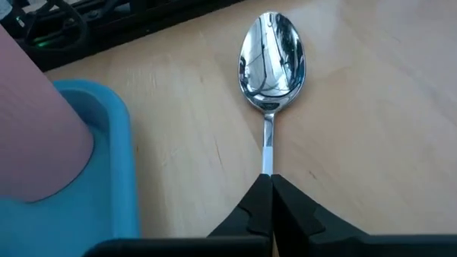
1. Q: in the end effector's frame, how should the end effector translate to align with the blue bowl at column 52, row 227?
left: 9.7 centimetres / down: 2.0 centimetres
